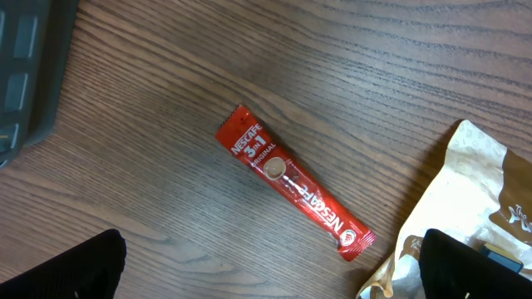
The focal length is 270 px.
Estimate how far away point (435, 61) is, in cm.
18.9
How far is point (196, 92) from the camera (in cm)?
21.1
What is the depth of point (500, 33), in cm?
18.1
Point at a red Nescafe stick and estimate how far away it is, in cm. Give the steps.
Pixel: (243, 135)
Edge pixels: (228, 120), (361, 251)
Size in the image = sqrt((361 - 228)**2 + (251 - 120)**2) = 187 px
Actual size ~ 15.4 cm
Depth = focal length * actual size / size in the image = 270 * 15.4 / 187 = 22.2 cm
